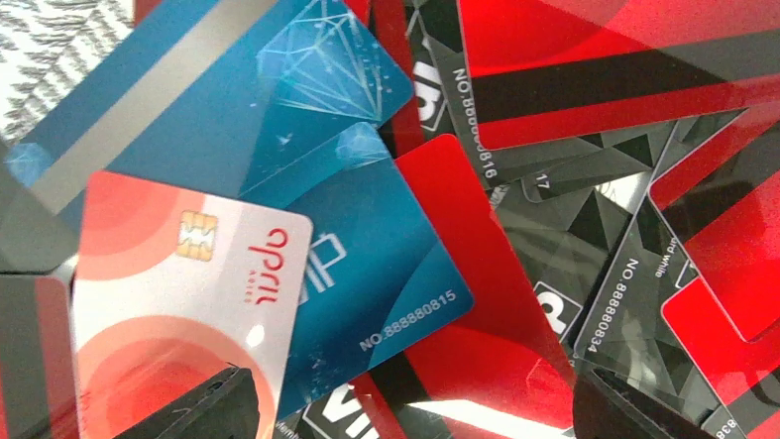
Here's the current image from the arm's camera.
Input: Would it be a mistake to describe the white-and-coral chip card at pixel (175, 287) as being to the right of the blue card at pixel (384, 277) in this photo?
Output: yes
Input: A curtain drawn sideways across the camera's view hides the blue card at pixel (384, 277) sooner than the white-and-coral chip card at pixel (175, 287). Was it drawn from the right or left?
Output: right
